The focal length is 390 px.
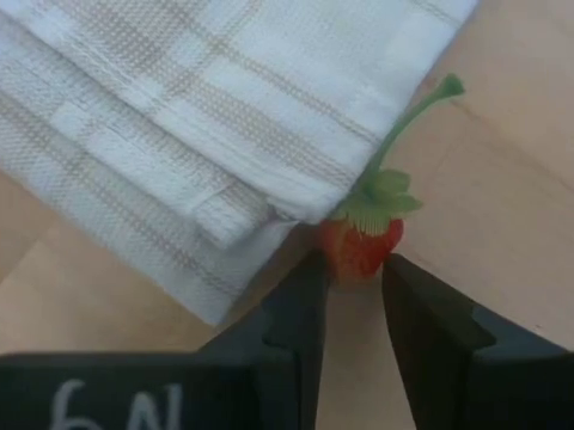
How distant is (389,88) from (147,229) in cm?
6.6

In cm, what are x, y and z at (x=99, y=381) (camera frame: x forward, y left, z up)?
(3.6, 1.7, -1.5)

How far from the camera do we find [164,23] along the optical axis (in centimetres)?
9.2

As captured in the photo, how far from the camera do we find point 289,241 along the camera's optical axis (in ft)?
0.354

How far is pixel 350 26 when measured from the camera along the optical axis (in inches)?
3.70

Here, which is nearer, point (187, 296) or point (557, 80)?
point (187, 296)

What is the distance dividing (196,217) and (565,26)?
0.138 metres

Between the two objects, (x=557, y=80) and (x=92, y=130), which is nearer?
(x=92, y=130)

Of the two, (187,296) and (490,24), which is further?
(490,24)

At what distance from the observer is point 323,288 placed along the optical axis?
9.3 cm

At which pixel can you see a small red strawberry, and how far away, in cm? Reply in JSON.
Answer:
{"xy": [355, 244], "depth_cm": 10.4}

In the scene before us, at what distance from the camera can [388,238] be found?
10.5cm

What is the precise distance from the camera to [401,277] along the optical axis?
0.088 meters

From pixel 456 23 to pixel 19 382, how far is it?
10.9 cm

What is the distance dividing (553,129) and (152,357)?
0.448 feet

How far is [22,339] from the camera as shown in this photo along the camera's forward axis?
0.345 feet

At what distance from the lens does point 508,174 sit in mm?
117

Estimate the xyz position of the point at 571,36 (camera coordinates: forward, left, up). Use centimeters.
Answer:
(12.5, -9.8, 6.1)
